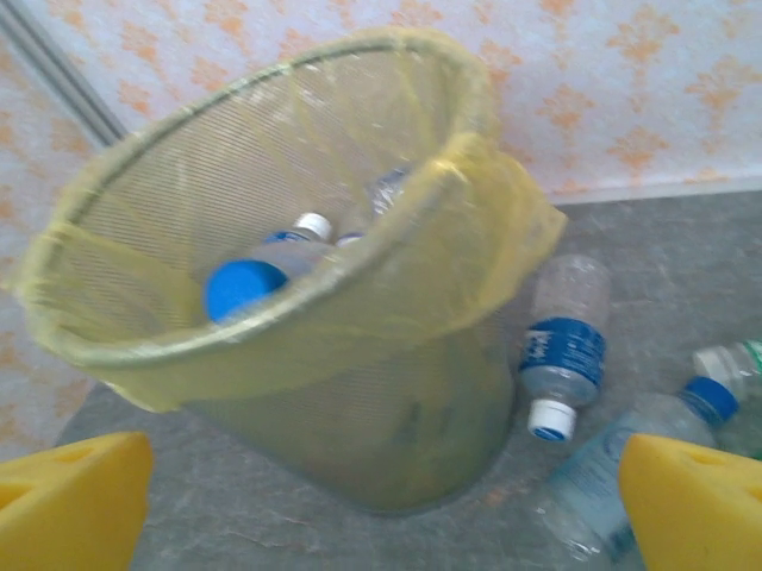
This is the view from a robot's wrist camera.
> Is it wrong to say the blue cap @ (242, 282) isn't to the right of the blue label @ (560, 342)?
no
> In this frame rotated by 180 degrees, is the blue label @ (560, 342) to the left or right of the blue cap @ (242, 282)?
left
